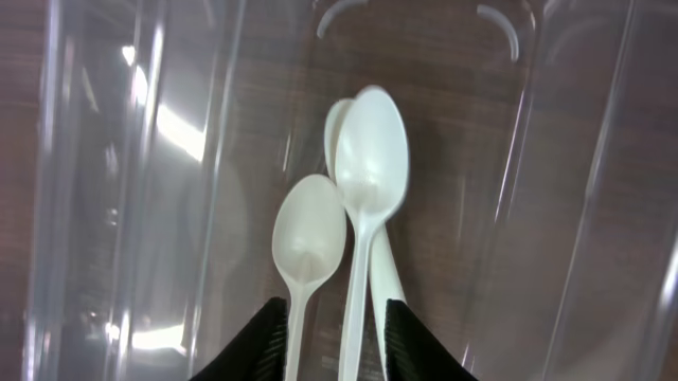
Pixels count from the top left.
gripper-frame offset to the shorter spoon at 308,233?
Shift 1.4 cm left, 2.3 cm down and 7.9 cm forward.

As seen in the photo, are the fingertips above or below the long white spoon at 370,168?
In the photo, the fingertips are below the long white spoon at 370,168.

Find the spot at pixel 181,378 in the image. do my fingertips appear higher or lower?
In the image, the fingertips appear higher than the spot at pixel 181,378.

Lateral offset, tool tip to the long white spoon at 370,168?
Around 1.6 cm right.

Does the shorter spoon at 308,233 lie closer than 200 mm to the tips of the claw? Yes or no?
yes

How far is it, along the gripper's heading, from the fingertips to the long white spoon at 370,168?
8.2 cm in the pointing direction.

